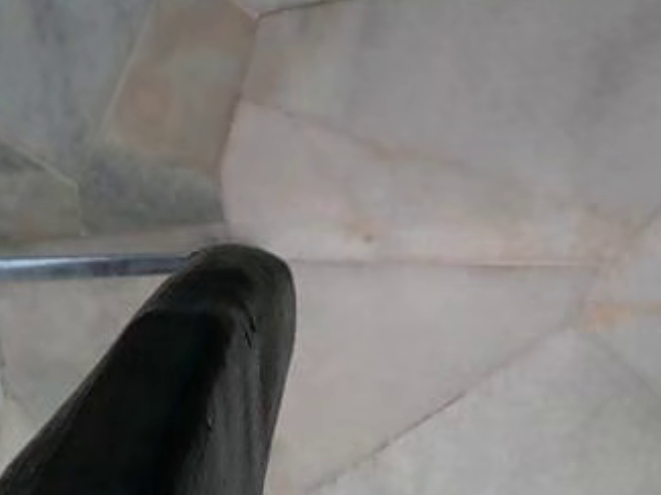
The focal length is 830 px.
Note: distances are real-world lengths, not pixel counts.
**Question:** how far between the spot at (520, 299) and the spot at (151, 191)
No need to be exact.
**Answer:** Approximately 39 centimetres.

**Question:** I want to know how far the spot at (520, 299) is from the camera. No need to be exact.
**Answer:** Approximately 70 centimetres.

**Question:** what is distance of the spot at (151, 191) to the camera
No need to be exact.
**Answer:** Approximately 87 centimetres.

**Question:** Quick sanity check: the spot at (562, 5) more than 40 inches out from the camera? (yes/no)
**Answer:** No.

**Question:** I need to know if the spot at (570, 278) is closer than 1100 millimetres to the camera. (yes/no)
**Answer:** Yes.

